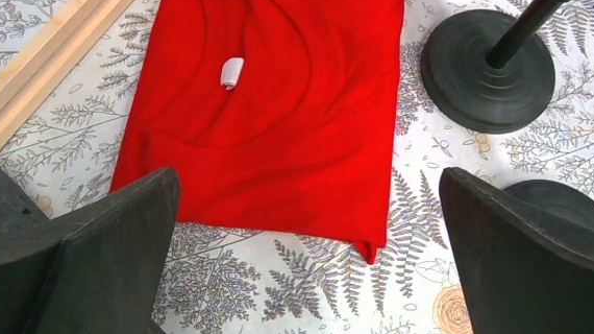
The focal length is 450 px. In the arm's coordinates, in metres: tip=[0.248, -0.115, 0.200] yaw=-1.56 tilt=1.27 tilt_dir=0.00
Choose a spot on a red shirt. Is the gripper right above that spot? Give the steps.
Red shirt: at (282, 69)
Going straight down, the gripper lands at: (299, 243)
Error right in the picture ≈ -0.017 m
Error up in the picture ≈ 0.126 m
Picture right, in the arm's axes = (cos(yaw), sin(yaw)) = (cos(-1.56), sin(-1.56)) = (0.011, -1.000)
Picture up, in the arm's axes = (-sin(yaw), cos(yaw)) = (1.000, 0.011)
Move = error right × picture right + error up × picture up = -0.017 × (0.011, -1.000) + 0.126 × (1.000, 0.011) = (0.126, 0.018) m
Target = tip + move = (0.248, -0.115) + (0.126, 0.018) = (0.374, -0.097) m
Distance to move = √(0.126² + 0.018²) = 0.127 m
Lined up (within 0.02 m)? 0.127 ≥ 0.02, so no
